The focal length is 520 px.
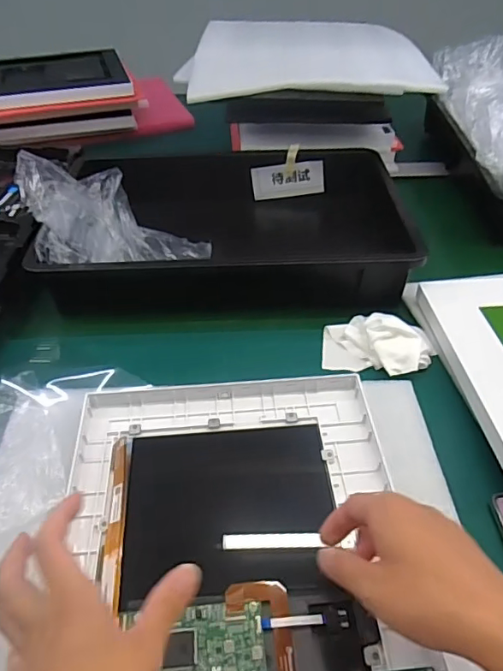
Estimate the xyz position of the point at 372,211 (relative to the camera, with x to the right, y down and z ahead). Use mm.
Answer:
(177, -180, 756)

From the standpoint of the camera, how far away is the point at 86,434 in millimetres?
454

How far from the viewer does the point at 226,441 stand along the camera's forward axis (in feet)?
3.105

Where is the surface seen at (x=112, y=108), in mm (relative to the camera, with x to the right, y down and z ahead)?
(-247, -404, 923)

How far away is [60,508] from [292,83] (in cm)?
57.6

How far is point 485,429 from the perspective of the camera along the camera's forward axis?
44.4cm

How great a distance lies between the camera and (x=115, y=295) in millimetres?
636

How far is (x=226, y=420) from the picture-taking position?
1.536ft

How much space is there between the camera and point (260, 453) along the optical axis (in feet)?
3.101

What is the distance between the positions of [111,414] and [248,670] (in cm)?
24.0

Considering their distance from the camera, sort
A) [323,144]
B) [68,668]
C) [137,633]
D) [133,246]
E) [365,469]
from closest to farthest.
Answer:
[68,668]
[137,633]
[365,469]
[133,246]
[323,144]

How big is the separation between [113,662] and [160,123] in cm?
90.4

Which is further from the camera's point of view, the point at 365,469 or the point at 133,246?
the point at 133,246

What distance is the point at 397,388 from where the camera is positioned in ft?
1.636

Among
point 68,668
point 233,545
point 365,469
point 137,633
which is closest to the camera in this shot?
point 68,668

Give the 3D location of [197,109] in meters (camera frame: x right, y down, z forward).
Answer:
(-0.105, -0.437, 1.000)

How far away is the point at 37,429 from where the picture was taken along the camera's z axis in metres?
0.462

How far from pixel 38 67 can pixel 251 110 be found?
0.471m

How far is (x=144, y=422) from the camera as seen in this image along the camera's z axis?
0.467 m

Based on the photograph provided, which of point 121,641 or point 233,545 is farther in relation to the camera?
point 233,545

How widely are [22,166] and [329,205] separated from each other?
1.370 ft

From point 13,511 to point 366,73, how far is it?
620 mm

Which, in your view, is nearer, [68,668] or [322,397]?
[68,668]
